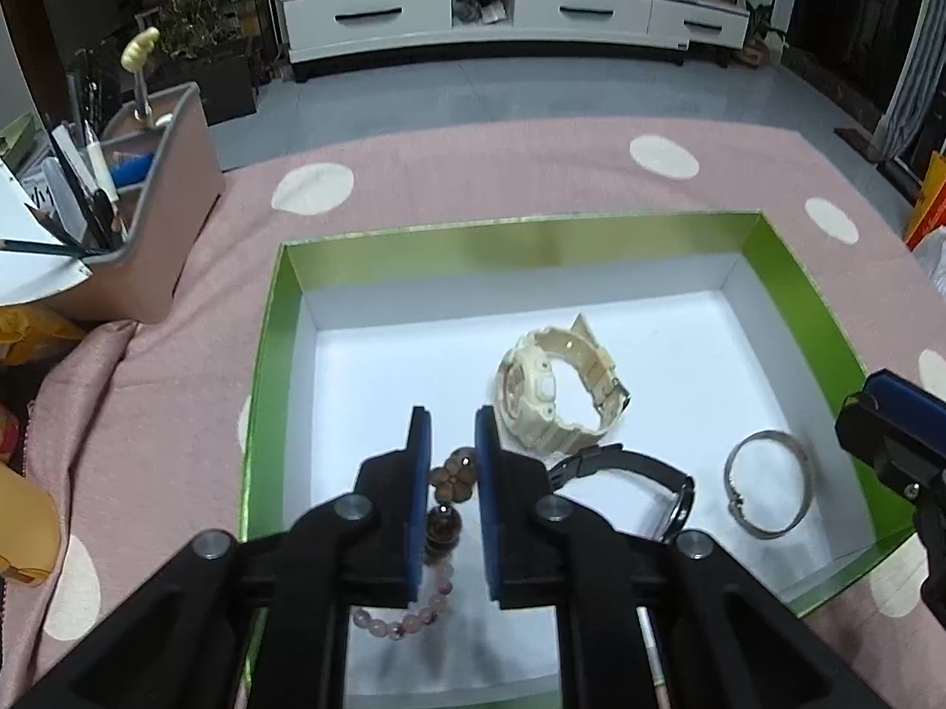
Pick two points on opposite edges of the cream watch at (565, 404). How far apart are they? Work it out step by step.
Physical span ≈ 6.1 cm
Opposite edges: (523, 336), (591, 445)
Span in pixels = sqrt((591 - 523)^2 + (445 - 336)^2) = 128 px
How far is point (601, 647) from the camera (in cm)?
4.6
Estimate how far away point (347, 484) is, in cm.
20.8
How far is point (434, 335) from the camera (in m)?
0.265
